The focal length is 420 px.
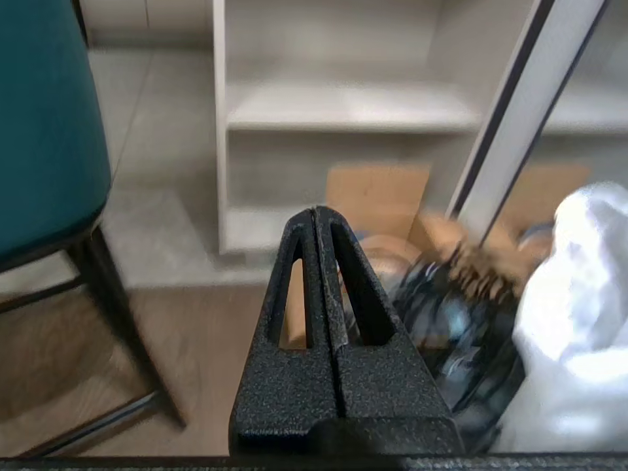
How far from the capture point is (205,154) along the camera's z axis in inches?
60.60

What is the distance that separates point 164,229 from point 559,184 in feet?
3.537

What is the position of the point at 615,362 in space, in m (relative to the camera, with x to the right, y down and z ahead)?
(0.315, 0.133, 0.466)

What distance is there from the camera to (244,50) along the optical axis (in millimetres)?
1061

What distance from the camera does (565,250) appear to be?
0.601 m

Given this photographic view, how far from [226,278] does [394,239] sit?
0.456 meters

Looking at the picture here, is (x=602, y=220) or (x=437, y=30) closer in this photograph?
(x=602, y=220)

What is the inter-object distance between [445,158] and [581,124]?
29.4 centimetres

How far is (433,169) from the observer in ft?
3.783

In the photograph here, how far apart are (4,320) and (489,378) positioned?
1039mm

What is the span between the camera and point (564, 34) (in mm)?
753

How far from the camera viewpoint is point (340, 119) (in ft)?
2.881

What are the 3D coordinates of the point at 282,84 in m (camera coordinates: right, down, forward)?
(-0.075, -0.349, 0.972)

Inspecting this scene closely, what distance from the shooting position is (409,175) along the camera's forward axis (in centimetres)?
99.4

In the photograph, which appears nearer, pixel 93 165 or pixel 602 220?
pixel 93 165

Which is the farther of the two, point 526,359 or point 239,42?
point 239,42

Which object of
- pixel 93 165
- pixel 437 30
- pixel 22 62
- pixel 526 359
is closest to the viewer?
pixel 22 62

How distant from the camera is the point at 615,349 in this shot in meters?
0.490

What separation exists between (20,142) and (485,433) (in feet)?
2.019

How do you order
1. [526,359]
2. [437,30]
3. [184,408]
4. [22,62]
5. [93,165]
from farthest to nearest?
[437,30]
[184,408]
[526,359]
[93,165]
[22,62]

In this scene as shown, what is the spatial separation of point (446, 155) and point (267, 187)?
0.501 m

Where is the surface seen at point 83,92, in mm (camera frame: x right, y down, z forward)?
(-203, -126, 357)

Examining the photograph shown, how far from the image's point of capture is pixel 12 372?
86.2 centimetres
